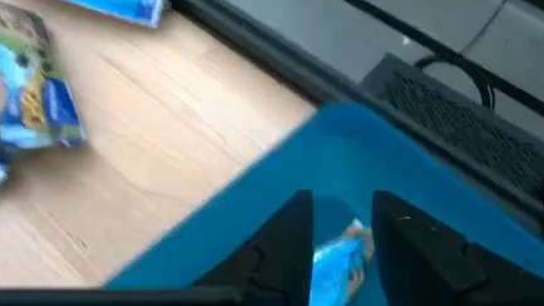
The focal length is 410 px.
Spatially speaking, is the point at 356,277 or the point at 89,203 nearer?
the point at 356,277

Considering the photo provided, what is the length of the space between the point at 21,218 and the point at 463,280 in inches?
8.61

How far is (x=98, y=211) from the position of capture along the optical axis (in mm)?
218

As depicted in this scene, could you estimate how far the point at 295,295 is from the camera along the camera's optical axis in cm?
6.4

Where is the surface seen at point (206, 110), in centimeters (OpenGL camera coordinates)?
(-4.0, 2.6, -25.4)

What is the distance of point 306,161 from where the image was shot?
173 mm

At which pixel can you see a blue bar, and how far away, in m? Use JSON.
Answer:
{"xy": [334, 272], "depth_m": 0.184}

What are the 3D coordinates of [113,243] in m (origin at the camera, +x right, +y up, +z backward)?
(-0.078, -0.045, -0.209)

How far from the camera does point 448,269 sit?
63mm

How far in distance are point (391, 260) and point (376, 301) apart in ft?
0.405

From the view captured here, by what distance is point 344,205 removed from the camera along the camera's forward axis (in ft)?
0.732

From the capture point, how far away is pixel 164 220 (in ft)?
0.710

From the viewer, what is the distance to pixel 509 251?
0.505 feet

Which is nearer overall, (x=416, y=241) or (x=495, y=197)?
(x=416, y=241)

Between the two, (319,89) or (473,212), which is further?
(319,89)

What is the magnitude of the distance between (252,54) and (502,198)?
18.0 centimetres

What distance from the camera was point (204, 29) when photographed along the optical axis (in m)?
0.292

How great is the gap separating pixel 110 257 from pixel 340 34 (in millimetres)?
1451
